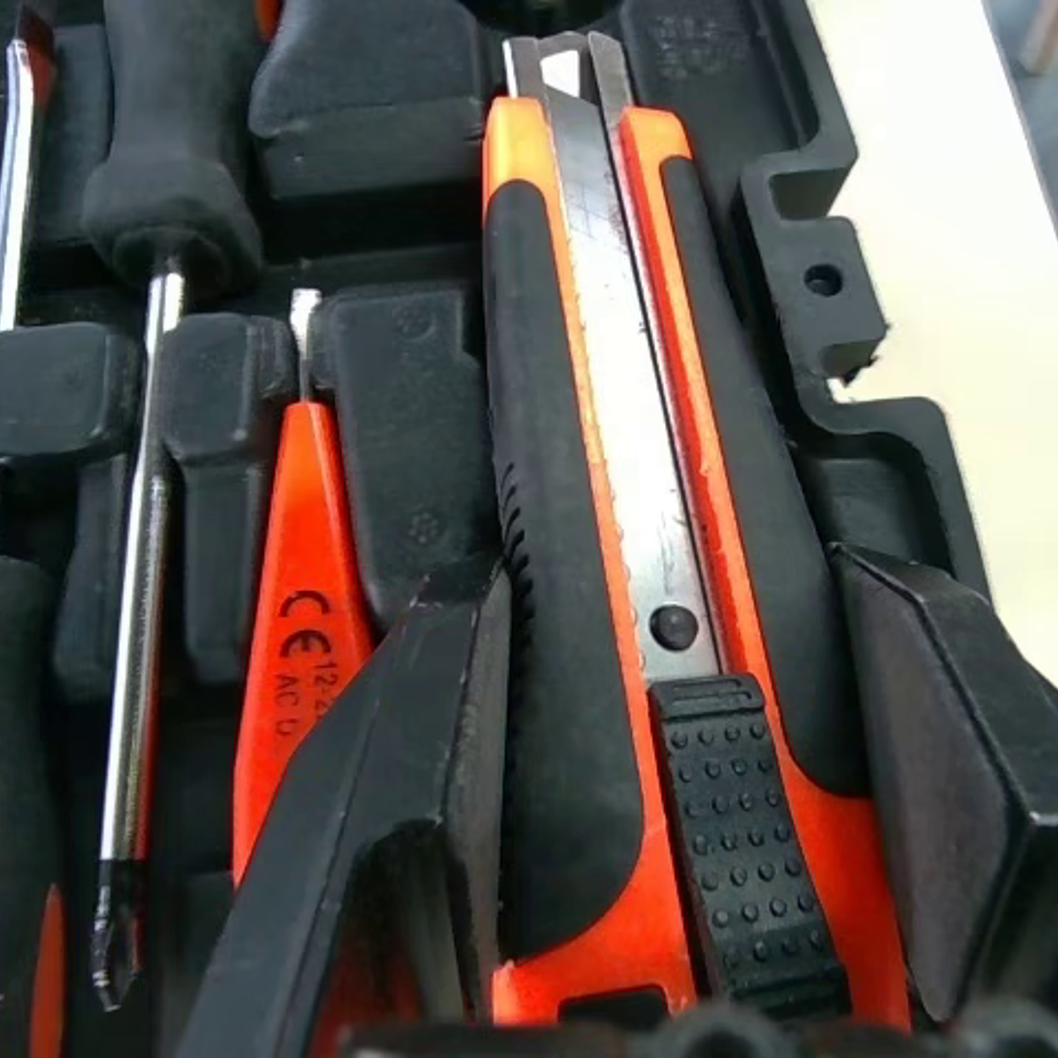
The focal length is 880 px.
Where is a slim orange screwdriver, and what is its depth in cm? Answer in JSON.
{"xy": [311, 629], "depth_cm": 9.9}
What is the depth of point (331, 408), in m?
0.113
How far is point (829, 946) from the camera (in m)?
0.084
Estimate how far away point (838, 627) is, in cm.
10.3
